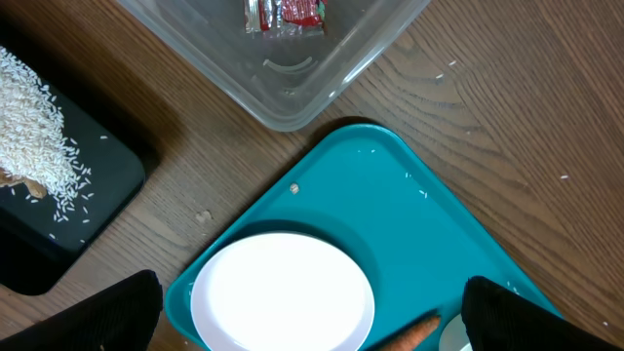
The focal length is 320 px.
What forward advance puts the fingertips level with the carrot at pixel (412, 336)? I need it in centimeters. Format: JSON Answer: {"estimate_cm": 16.0}
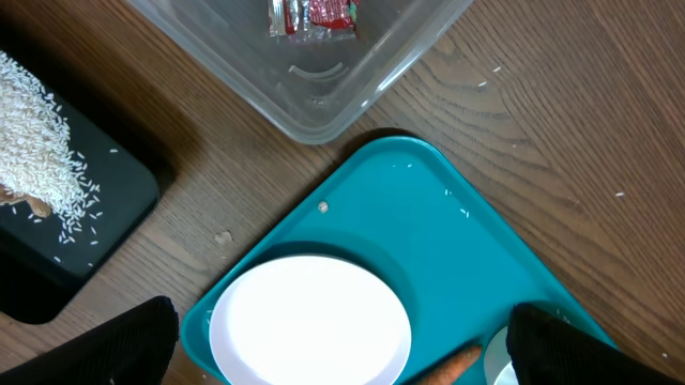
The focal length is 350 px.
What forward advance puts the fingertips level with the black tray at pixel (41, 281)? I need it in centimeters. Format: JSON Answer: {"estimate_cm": 17.6}
